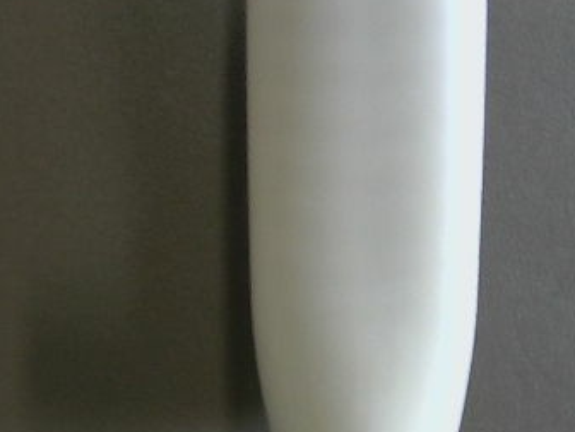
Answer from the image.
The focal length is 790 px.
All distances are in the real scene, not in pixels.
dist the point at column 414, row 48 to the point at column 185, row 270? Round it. I get 9 centimeters.
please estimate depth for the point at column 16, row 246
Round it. Its depth is about 19 centimeters.
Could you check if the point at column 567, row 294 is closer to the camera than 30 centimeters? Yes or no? Yes
